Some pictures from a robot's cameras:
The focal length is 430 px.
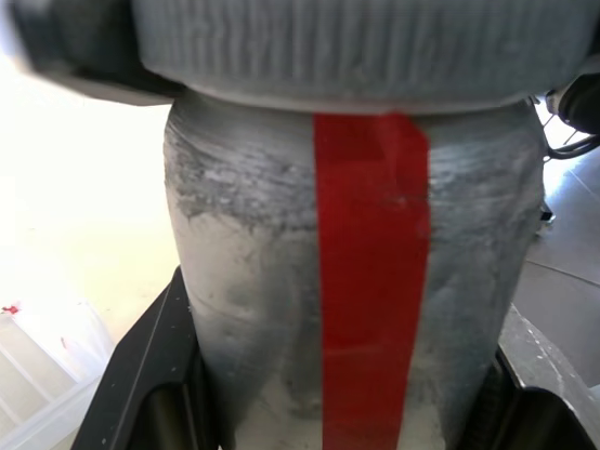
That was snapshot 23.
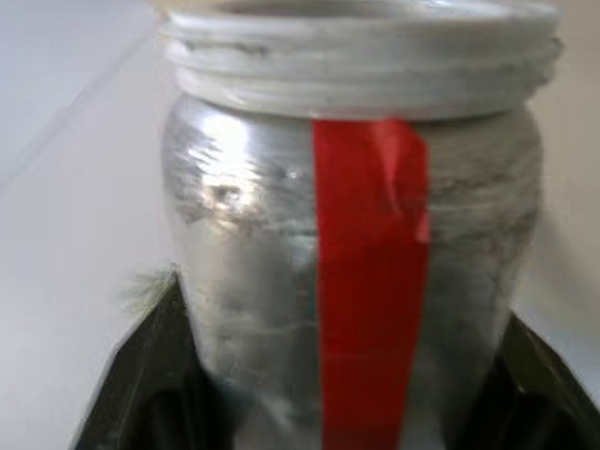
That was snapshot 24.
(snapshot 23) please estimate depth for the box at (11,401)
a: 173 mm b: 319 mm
a
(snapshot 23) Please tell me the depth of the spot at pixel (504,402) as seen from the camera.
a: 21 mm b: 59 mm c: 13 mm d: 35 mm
b
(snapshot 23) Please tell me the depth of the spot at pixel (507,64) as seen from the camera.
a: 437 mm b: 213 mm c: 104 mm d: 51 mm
d
